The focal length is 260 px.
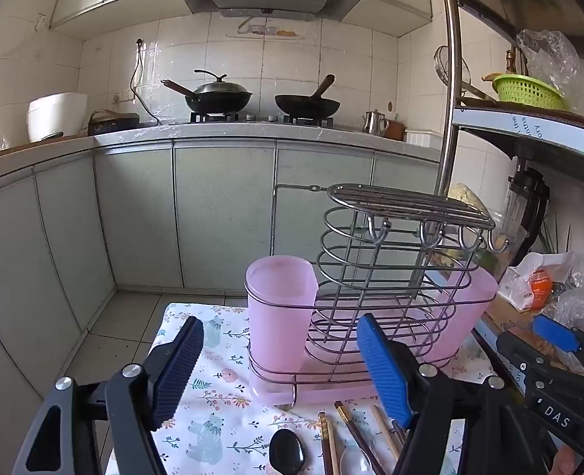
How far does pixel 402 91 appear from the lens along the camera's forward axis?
1.311m

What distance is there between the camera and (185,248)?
1029 millimetres

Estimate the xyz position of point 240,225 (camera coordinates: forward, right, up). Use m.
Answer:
(1.022, -0.203, 0.050)

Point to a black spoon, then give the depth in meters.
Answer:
(287,451), 0.190 meters

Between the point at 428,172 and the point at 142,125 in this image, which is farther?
the point at 142,125

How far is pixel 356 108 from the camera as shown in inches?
55.29

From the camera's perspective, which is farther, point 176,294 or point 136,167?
point 176,294

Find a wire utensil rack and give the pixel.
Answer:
[385, 276]

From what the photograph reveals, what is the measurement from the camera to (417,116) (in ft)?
3.955

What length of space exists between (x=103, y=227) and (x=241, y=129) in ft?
2.425

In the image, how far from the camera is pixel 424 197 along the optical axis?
209 millimetres

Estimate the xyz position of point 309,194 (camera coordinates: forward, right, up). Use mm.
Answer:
(1011, 69, 168)

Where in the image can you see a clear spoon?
(356, 470)

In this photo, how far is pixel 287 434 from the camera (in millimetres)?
210

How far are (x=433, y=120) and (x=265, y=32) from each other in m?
1.046

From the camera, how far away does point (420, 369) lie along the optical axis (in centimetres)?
7.1

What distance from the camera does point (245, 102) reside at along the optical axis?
1113 millimetres

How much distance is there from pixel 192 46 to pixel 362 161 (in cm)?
117.8

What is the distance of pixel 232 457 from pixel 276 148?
36.25 inches

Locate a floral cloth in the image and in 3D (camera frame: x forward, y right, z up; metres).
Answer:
[212, 432], at (0.208, -0.082, -0.206)

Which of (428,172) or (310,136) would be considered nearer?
(310,136)
